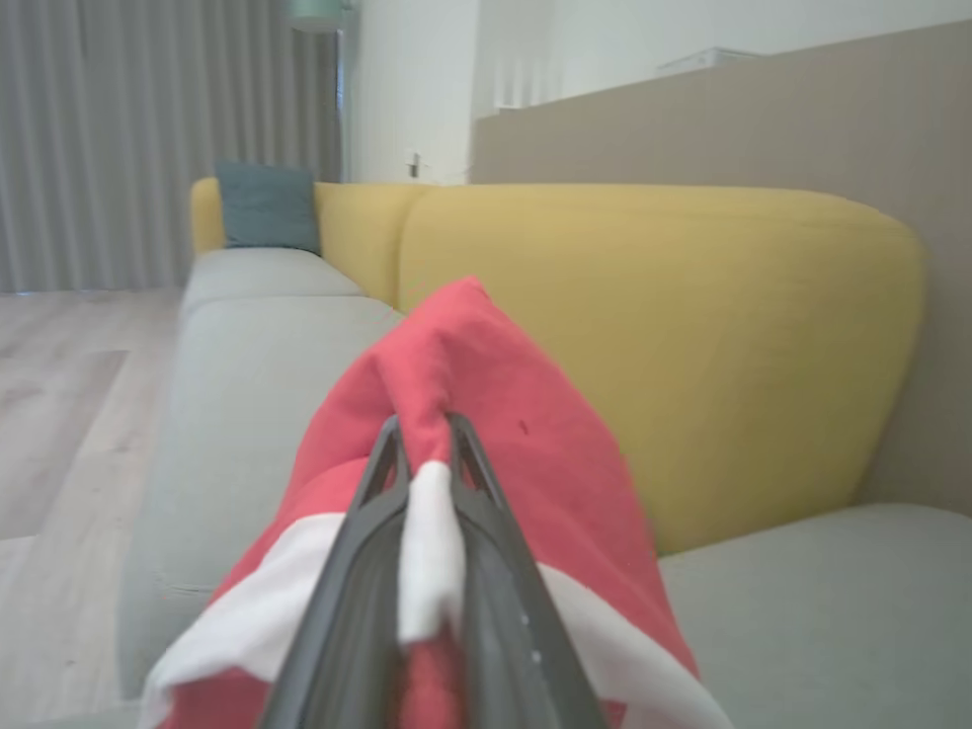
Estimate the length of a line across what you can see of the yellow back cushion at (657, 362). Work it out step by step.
Real span ≈ 43.6 cm
Endpoints: (653, 523), (663, 187)
Apparent span = √((663 − 653)² + (523 − 187)²) = 336 px
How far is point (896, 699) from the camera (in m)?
0.28
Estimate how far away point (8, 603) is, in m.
0.78
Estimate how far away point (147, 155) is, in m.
2.92
